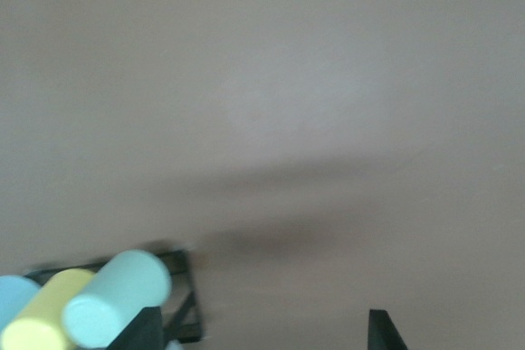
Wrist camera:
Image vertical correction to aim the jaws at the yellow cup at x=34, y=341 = down
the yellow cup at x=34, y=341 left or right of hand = left
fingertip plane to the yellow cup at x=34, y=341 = 14.9 centimetres
